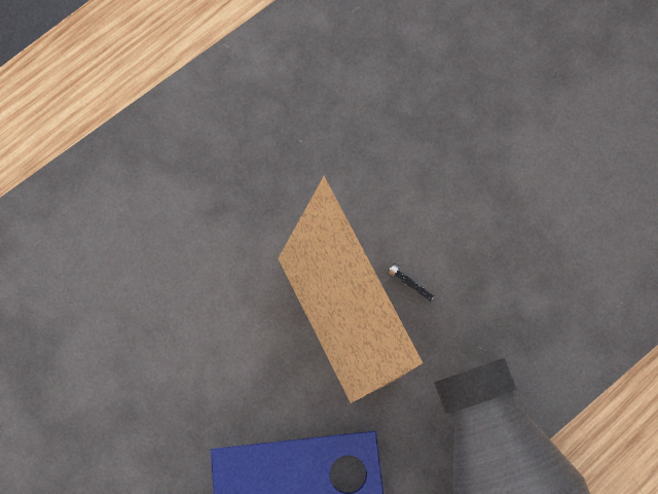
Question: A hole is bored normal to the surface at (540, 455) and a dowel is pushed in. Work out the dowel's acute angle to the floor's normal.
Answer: 37 degrees.

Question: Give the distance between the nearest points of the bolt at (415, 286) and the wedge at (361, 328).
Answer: 0.6 inches.

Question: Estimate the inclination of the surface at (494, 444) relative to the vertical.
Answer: 64 degrees.

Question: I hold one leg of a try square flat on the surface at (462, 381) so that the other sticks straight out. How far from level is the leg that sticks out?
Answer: 63 degrees.

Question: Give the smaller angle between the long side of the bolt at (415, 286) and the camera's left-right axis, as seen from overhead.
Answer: 37 degrees.

